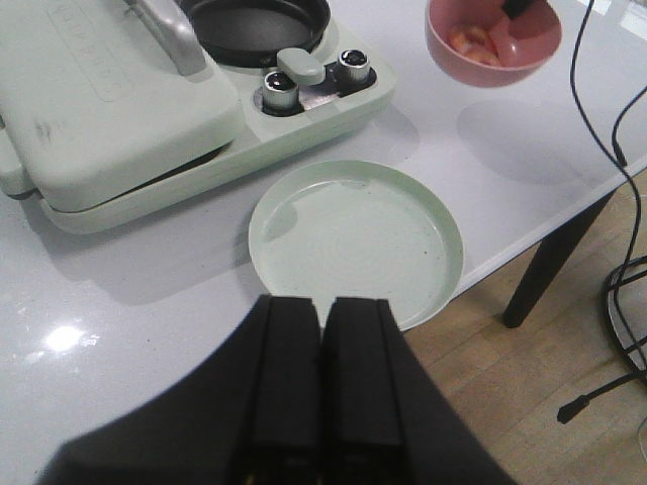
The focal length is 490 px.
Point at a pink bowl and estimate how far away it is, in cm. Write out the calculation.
Location: (527, 40)
Endpoints: (428, 43), (559, 43)
Apparent span = 559 − 428 = 131 px
Physical span ≈ 12.3 cm
Distance from the camera = focal length × physical span ÷ apparent span = 490 × 12.3 ÷ 131 = 46.0 cm
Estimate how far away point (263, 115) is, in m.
0.452
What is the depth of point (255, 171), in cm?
45.7
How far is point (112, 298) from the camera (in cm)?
39.3
